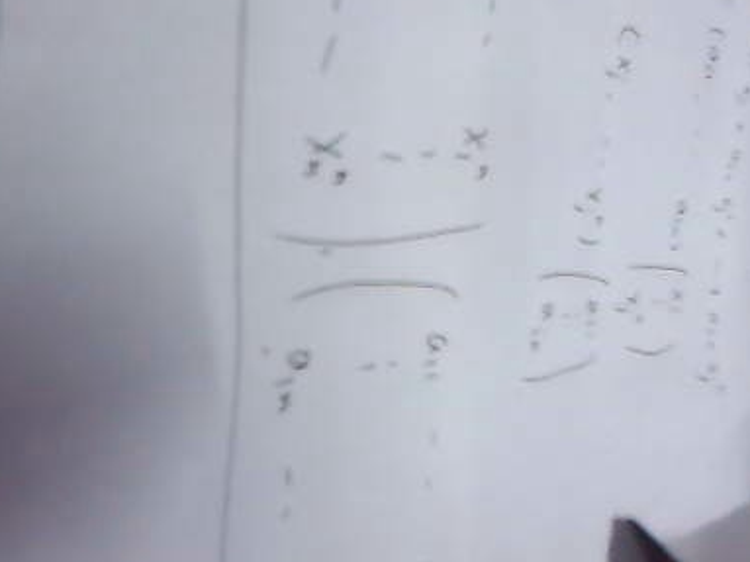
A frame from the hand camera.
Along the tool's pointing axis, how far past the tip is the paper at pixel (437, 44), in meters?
0.076 m

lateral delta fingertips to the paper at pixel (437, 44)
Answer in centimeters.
right: 2.2 cm

